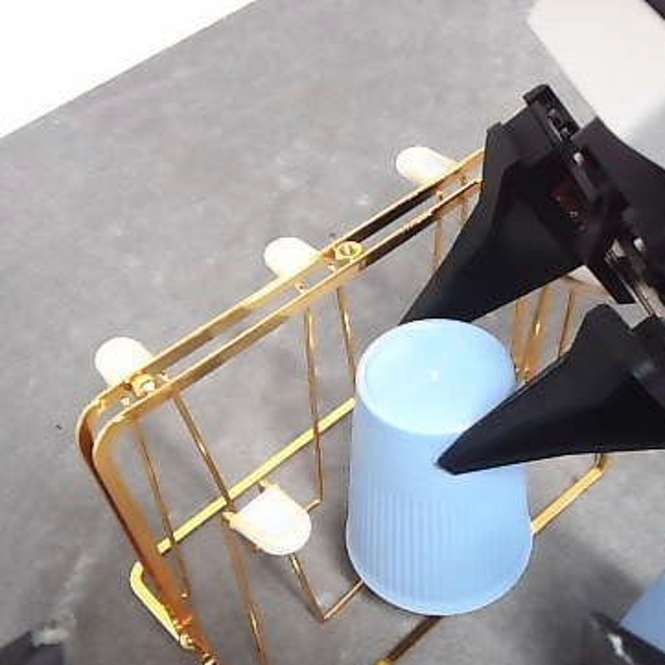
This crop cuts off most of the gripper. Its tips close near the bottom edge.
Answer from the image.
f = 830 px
Operator: In which direction and by how much should the end effector translate sideways to align with the blue cup? I need it in centimeters. Tell me briefly.
Robot: Best guess: 3.8cm right.
Operator: The blue cup: how far in front of the fingers, along the direction the hand points? I need it in centimeters. Tell me briefly.
Robot: About 16.8cm.
